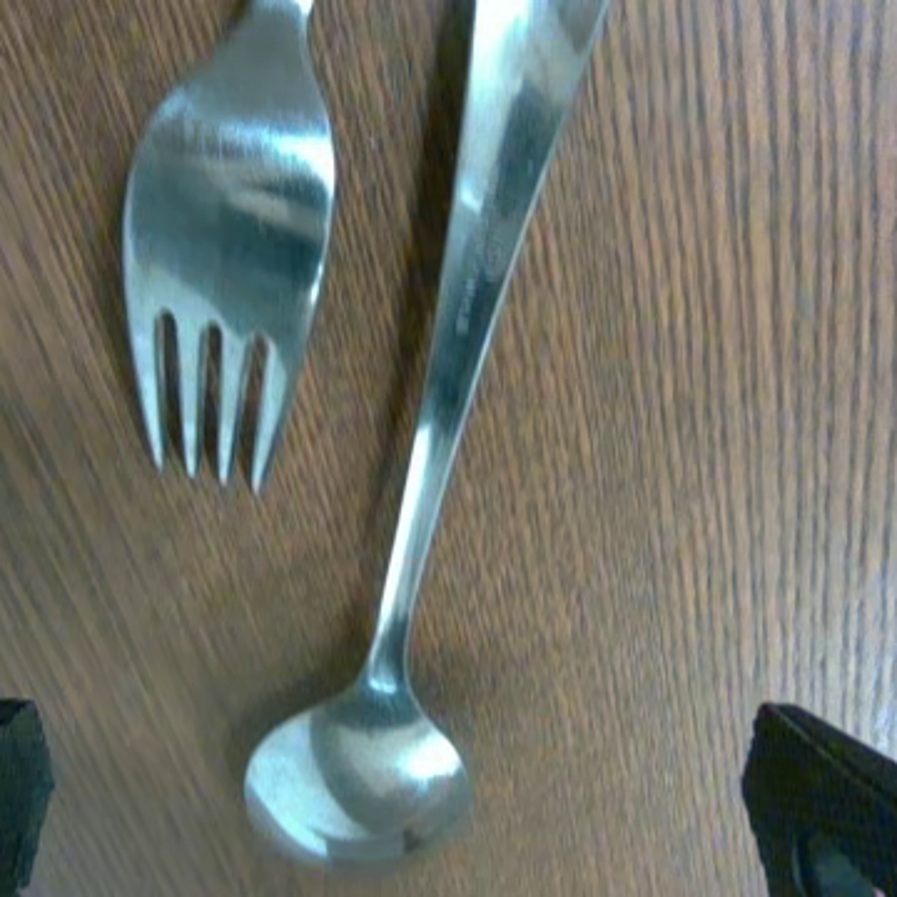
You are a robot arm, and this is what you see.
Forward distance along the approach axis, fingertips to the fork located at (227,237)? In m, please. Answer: 0.034 m from the fingertips.
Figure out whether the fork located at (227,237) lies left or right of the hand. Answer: Left, I think.
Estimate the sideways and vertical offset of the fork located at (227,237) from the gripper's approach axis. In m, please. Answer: Aligning the claw with the fork located at (227,237) in the end effector's frame takes 0.020 m to the left and 0.052 m up.
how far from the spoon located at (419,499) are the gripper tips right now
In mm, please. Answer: The fingertips are 48 mm from the spoon located at (419,499).
